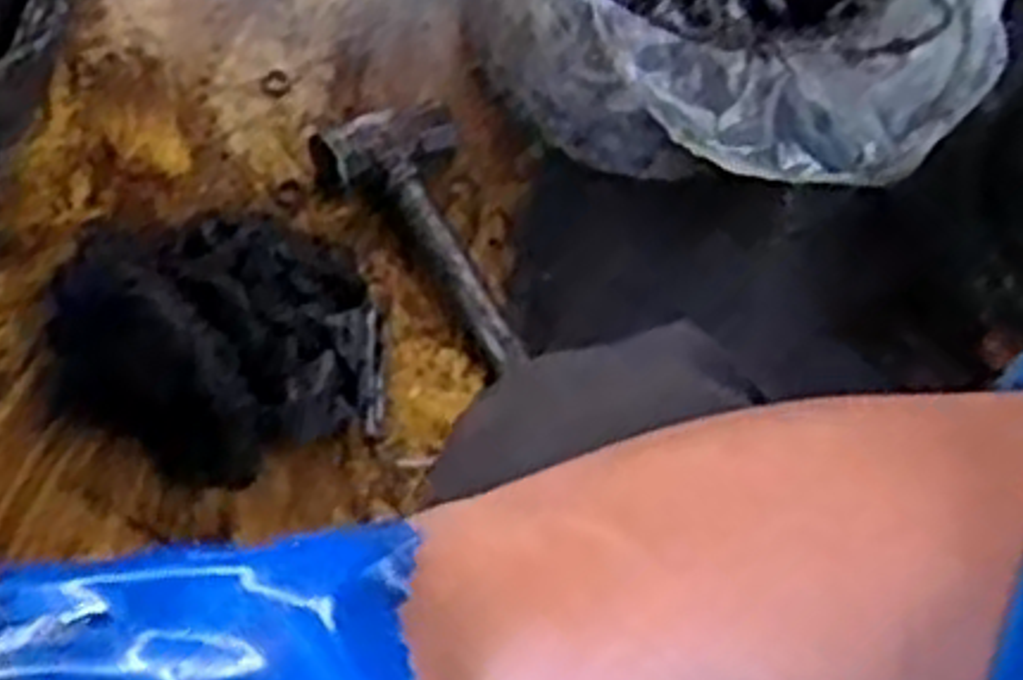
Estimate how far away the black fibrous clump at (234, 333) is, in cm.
88.3
